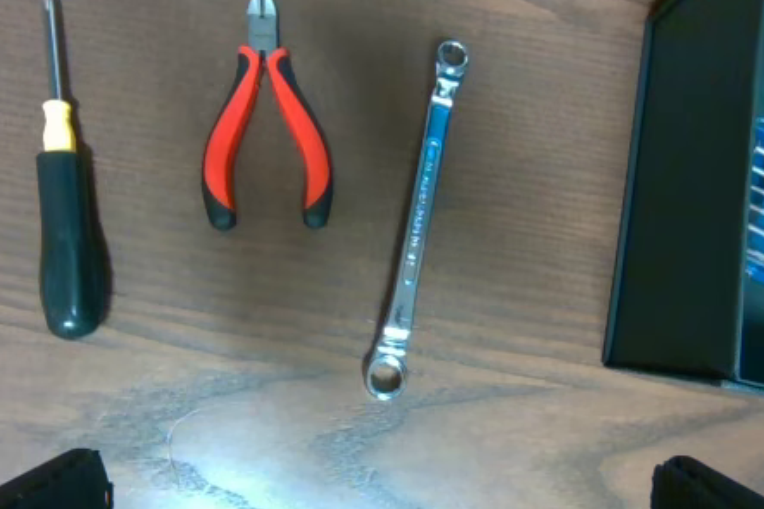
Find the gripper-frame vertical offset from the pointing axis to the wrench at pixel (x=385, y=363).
0.067 metres down
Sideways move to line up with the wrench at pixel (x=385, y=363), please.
0.001 metres to the right
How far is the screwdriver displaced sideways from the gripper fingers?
0.121 metres to the left
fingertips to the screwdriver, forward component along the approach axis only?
0.130 metres
